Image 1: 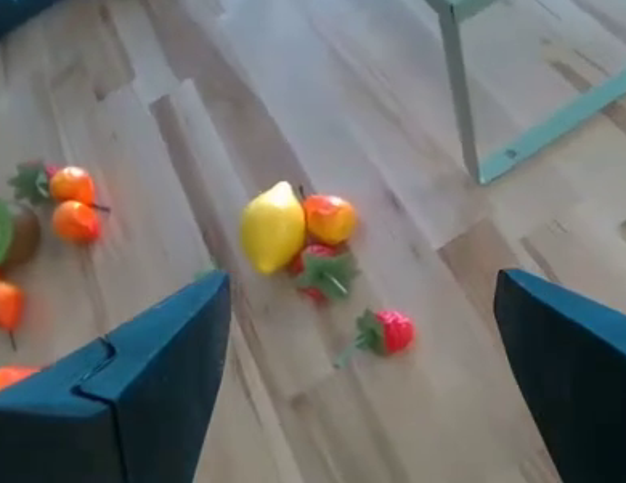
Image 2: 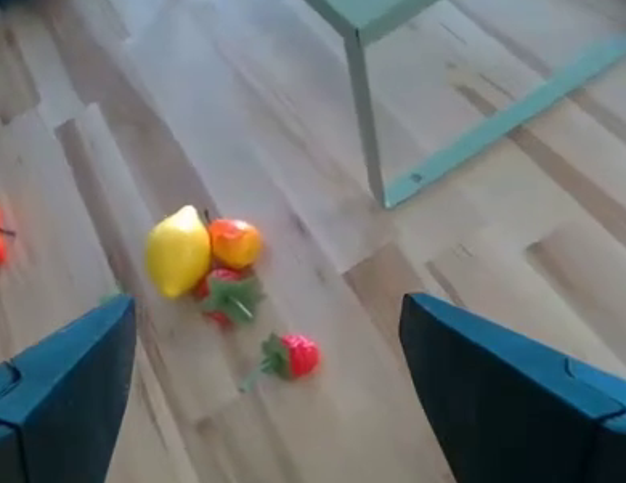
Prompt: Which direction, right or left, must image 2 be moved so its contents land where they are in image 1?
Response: Right.

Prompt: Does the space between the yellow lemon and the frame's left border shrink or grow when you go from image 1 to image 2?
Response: Shrink.

